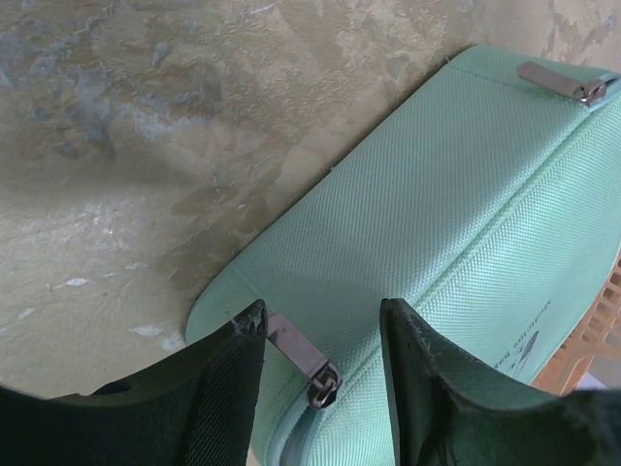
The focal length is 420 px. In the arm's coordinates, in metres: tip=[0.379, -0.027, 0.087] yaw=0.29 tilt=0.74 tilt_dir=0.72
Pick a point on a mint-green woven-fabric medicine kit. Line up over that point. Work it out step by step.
Mint-green woven-fabric medicine kit: at (463, 218)
Where the gripper would land: (236, 225)
Gap right in the image ≈ 0.061 m
Gap up in the image ≈ 0.017 m
Image right, in the arm's axes = (cos(yaw), sin(yaw)) = (cos(0.29), sin(0.29)) = (0.958, 0.286)
Image up, in the arm's axes = (-sin(yaw), cos(yaw)) = (-0.286, 0.958)
Move = gap right × image right + gap up × image up = 0.061 × (0.958, 0.286) + 0.017 × (-0.286, 0.958) = (0.054, 0.034) m
Target = tip + move = (0.379, -0.027) + (0.054, 0.034) = (0.433, 0.007) m
Length of the move = √(0.054² + 0.034²) = 0.064 m
Lined up before moving (within 0.02 m)? 0.064 ≥ 0.02, so no
